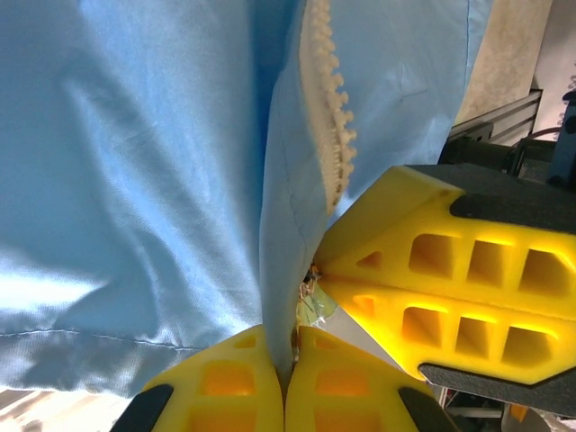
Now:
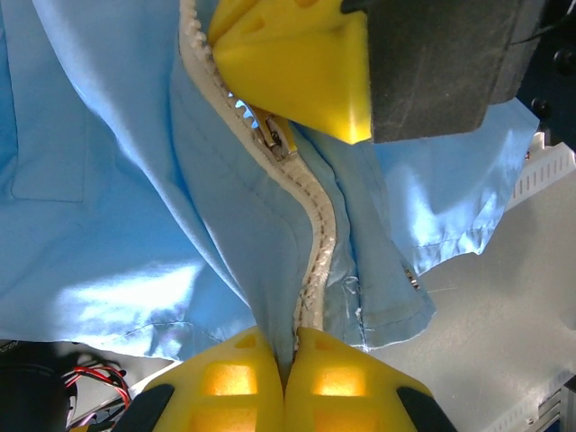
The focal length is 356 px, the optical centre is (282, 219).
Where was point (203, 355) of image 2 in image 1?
on the gripper
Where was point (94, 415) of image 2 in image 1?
out of view
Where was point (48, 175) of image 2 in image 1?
out of view
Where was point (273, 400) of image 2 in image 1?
on the gripper
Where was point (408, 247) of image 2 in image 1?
hidden
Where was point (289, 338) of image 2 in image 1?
on the gripper
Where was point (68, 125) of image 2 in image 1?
out of view
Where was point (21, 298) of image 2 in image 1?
out of view
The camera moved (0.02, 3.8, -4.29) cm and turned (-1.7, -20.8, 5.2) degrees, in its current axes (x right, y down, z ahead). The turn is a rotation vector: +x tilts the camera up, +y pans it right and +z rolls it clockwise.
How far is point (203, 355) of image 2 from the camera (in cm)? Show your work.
Same point in image 1: it moves with the camera, so can't triangulate
Estimated depth ≈ 7.5 cm
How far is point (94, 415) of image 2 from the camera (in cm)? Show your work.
Same point in image 1: out of view, so can't triangulate
Estimated depth ≈ 25.9 cm
